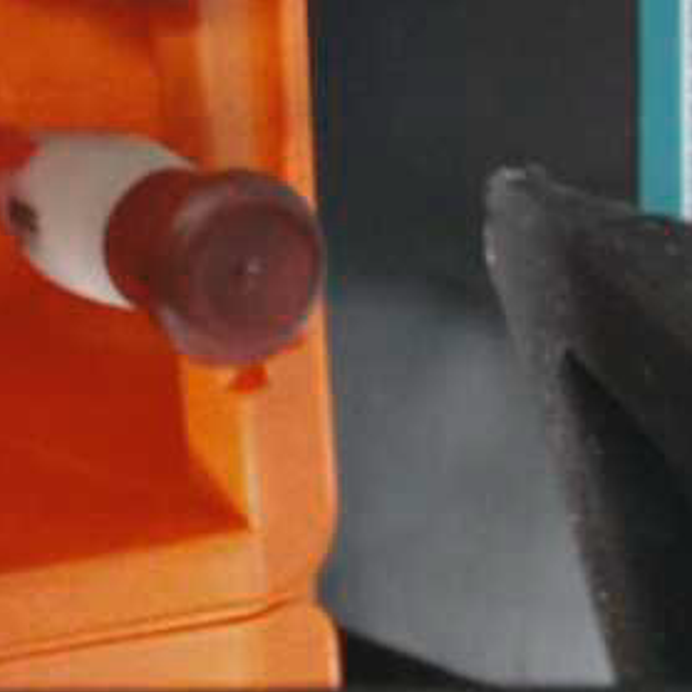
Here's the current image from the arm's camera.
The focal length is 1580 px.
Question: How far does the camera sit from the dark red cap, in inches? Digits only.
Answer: 5.8

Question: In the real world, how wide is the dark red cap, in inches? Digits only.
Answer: 0.8

